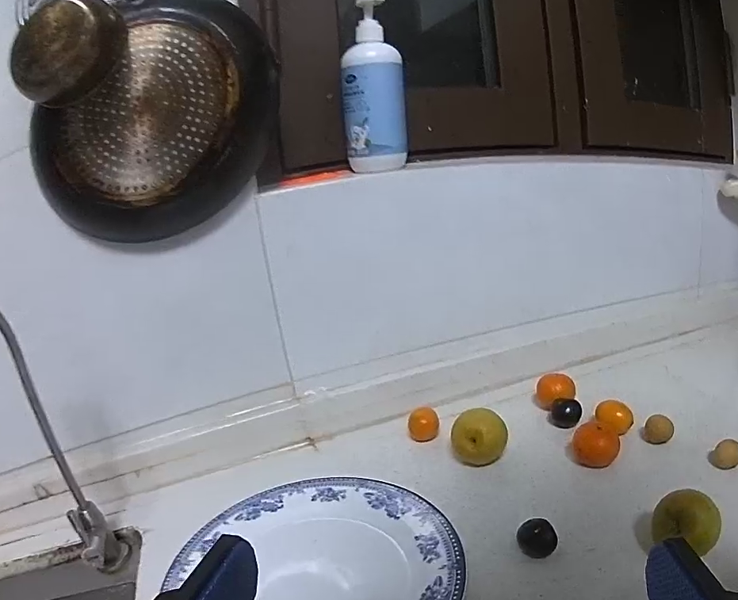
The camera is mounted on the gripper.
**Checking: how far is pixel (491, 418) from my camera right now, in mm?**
about 390 mm

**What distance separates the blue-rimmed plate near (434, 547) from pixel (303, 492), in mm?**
about 131 mm

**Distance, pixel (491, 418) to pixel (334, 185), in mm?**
about 254 mm

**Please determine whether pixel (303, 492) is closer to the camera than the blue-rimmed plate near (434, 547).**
no

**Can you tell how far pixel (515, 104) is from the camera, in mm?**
about 546 mm

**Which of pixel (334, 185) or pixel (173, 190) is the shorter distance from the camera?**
pixel (173, 190)

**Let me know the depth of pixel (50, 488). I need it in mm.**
about 408 mm

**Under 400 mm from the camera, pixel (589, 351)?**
no

